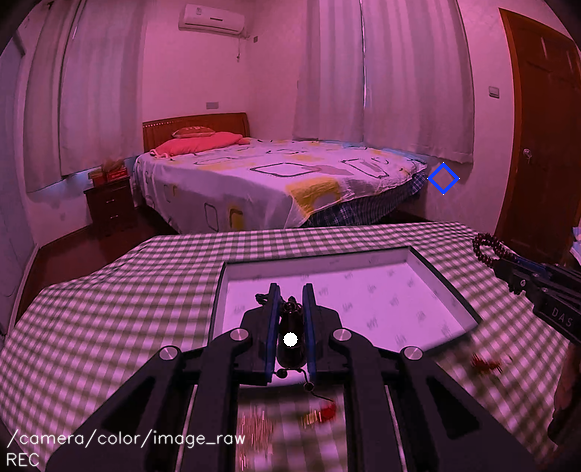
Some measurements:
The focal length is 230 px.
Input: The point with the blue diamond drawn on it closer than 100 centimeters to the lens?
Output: No
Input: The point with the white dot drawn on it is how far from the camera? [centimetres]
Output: 9.9 centimeters from the camera.
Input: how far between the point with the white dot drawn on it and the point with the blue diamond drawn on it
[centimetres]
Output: It comes to 184.7 centimeters.
